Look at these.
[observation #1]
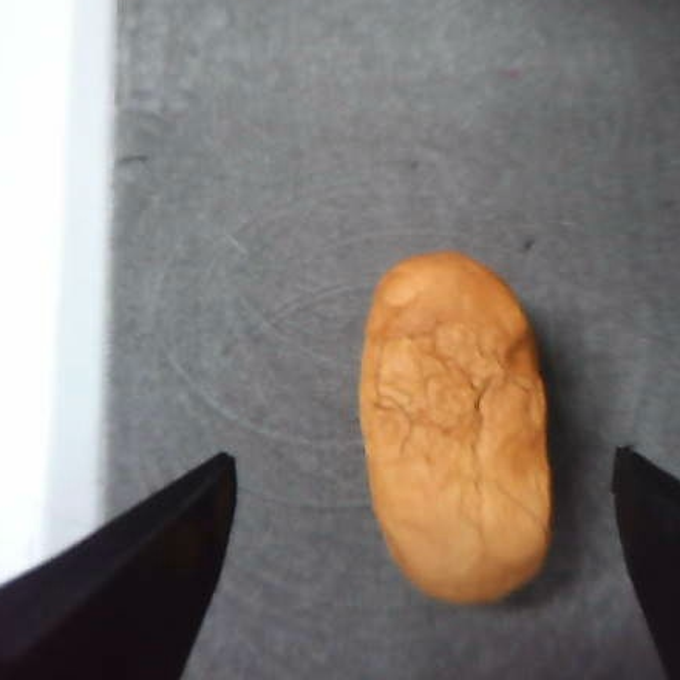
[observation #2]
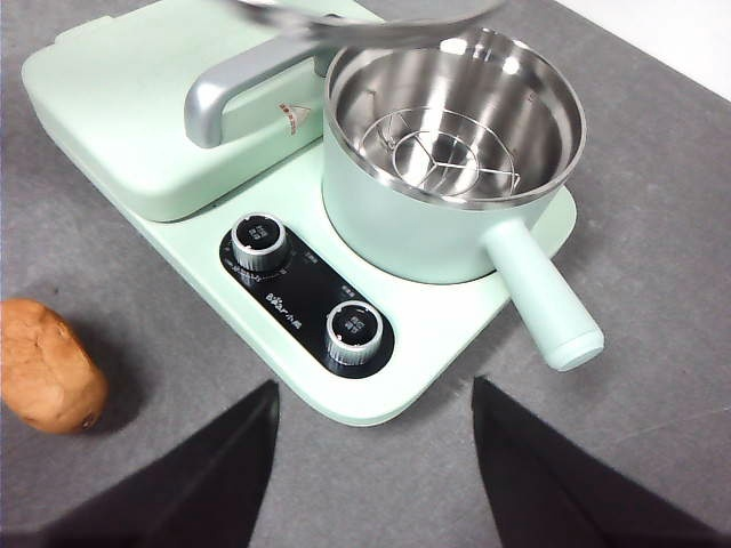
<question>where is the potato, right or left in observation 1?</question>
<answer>right</answer>
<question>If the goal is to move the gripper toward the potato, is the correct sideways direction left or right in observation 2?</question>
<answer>left</answer>
